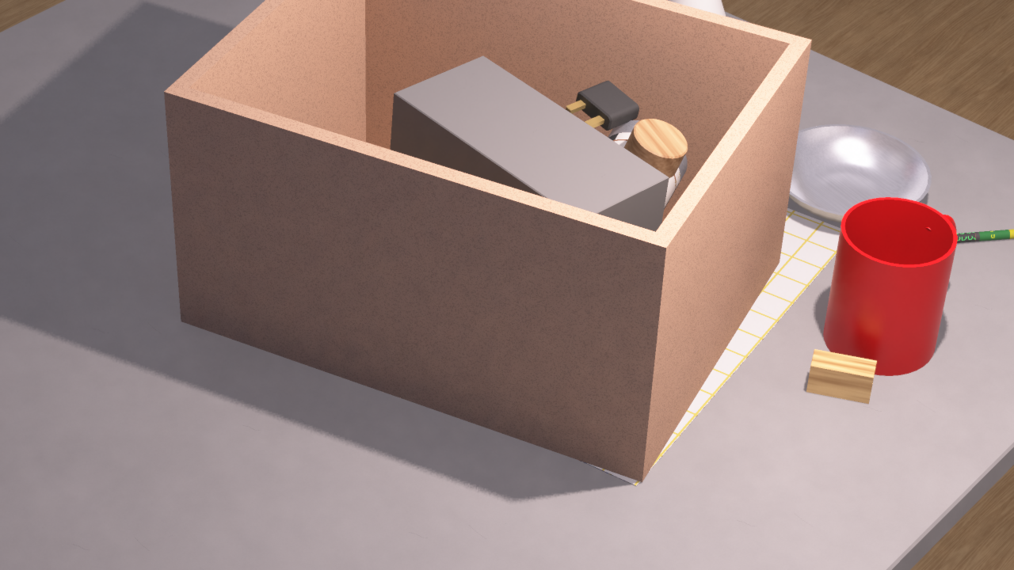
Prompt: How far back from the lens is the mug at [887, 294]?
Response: It's about 168 cm away.

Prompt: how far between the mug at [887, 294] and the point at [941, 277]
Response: I'd say 4 cm.

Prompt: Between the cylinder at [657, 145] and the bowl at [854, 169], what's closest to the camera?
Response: I'd say the cylinder.

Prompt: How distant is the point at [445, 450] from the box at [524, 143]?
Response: roughly 24 cm

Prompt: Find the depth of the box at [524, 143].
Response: Depth: 163 cm.

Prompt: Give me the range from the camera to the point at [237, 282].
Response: It's about 169 cm away.

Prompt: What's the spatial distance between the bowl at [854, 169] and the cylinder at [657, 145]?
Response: 33 cm or so.

